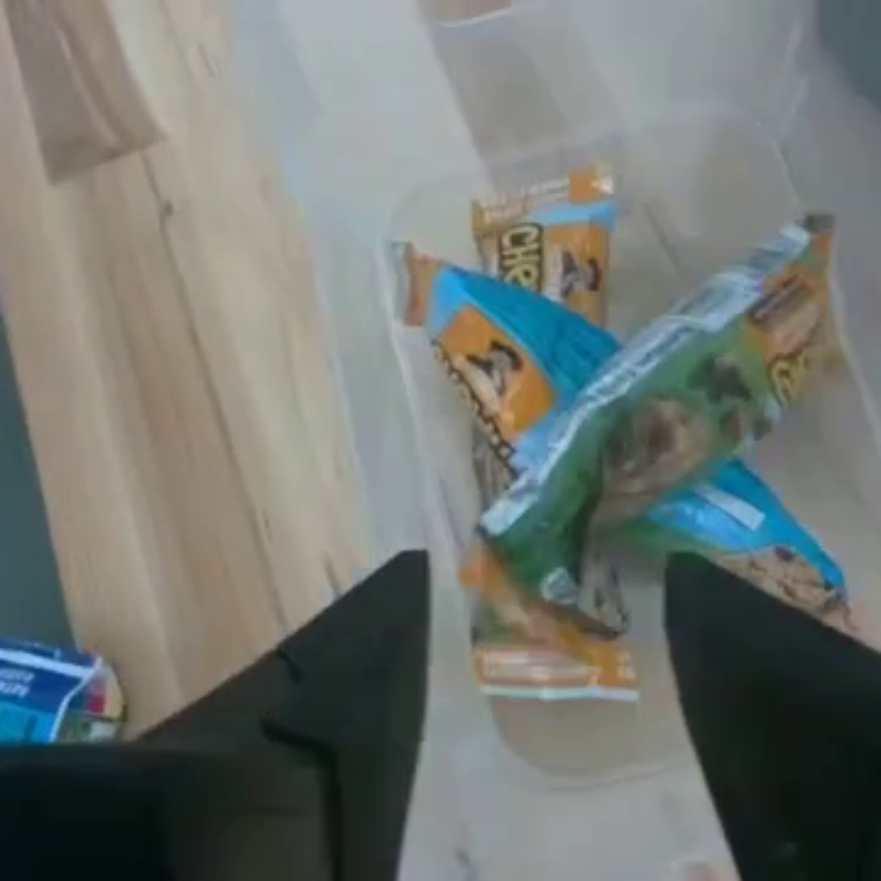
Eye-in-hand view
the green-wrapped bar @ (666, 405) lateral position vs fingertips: 3.1 centimeters right
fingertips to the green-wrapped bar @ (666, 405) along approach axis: 6.4 centimeters
